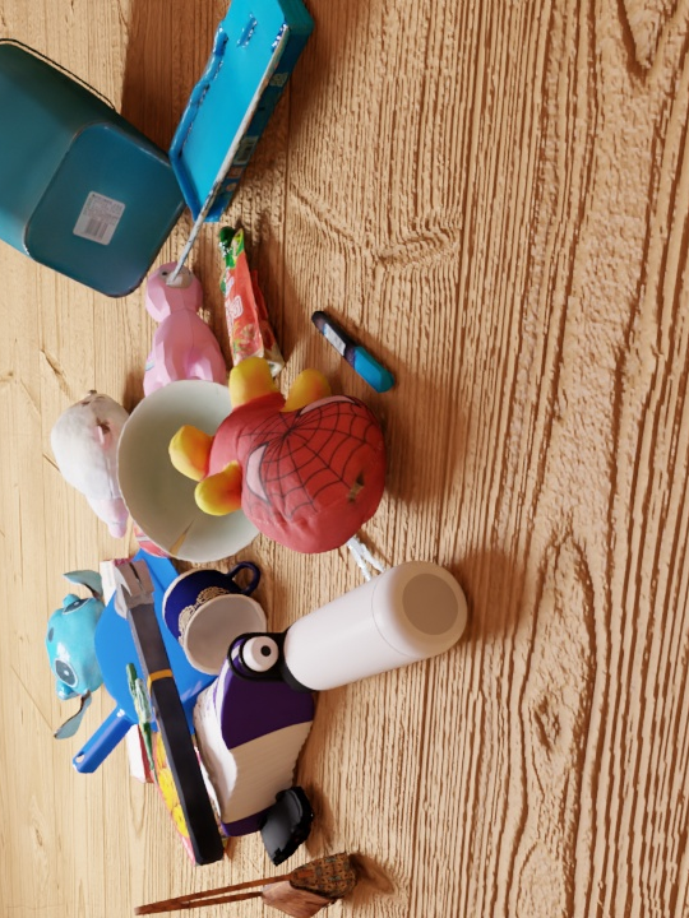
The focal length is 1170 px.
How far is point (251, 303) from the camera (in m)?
1.041
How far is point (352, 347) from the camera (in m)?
0.913
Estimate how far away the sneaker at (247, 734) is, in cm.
111.4
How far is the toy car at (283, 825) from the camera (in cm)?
110.2
